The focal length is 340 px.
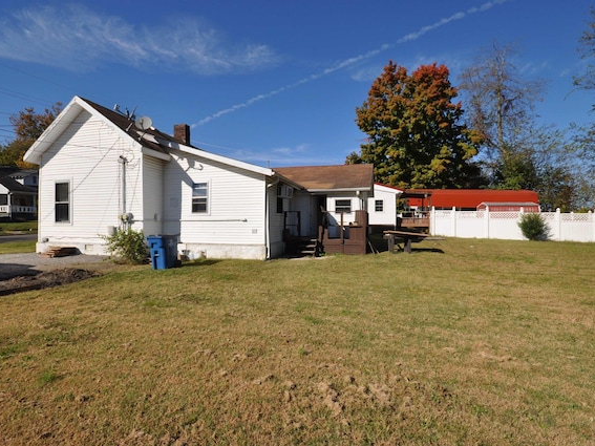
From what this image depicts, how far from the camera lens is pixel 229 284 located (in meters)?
7.79

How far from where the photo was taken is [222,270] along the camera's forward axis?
980 cm

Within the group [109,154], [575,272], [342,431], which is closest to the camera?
[342,431]

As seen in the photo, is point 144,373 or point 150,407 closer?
point 150,407

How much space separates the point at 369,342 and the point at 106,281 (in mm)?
6591

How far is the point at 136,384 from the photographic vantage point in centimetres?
317

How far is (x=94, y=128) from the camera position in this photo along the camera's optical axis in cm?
1250

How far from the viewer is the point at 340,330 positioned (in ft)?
15.6

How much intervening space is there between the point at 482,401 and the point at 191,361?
2.81 meters

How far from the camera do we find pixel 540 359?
12.6ft

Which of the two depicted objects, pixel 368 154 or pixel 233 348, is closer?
pixel 233 348

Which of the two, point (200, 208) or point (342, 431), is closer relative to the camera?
point (342, 431)

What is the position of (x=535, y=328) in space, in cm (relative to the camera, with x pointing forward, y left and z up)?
(488, -337, -150)

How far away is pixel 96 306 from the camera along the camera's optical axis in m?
5.84

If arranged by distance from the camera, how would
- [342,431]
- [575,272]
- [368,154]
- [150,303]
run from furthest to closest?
[368,154] > [575,272] > [150,303] > [342,431]

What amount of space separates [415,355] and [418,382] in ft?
2.19

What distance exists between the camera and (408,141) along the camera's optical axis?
32.7 m

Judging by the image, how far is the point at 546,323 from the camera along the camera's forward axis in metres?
5.13

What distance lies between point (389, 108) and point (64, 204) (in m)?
28.5

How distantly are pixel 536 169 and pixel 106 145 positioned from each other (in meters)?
39.8

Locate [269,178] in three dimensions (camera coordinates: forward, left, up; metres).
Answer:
(12.09, 1.00, 1.55)

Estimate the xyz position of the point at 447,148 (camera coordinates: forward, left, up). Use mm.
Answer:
(32161, -14024, 6963)

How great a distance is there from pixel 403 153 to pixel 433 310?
29.0 meters
